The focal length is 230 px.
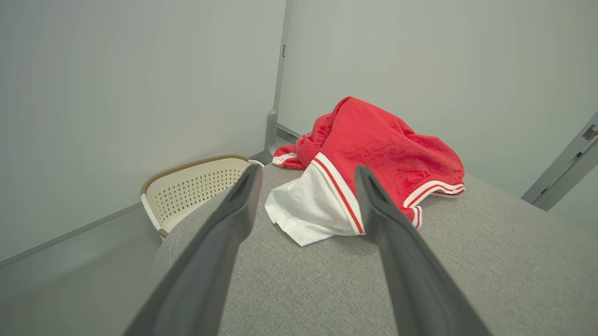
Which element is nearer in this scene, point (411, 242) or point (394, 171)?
point (411, 242)

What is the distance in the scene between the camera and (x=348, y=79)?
0.829m

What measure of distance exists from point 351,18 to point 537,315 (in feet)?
2.705

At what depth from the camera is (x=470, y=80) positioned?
630 millimetres

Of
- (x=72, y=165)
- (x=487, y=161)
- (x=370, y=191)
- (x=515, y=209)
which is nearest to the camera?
(x=370, y=191)

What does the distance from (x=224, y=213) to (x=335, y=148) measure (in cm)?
20.4

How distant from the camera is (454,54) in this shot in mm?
629

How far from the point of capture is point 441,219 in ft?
1.022

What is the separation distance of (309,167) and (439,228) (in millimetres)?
196

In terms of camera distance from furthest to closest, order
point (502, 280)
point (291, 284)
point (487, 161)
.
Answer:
point (487, 161)
point (502, 280)
point (291, 284)

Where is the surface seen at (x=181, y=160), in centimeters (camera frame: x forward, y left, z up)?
(62.7, 32.4, 0.0)

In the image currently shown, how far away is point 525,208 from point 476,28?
1.584ft

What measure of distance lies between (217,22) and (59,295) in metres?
0.692

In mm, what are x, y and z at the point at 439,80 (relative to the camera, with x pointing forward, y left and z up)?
(675, -421, 240)

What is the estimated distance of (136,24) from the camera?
1.322ft

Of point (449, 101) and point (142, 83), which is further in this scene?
point (449, 101)

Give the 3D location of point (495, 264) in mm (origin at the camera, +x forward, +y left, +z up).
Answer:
(263, -235, -125)

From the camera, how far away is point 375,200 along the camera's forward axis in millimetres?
82

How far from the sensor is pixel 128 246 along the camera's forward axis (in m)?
0.575

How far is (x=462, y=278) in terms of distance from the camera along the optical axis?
9.53 inches

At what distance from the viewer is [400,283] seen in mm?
60
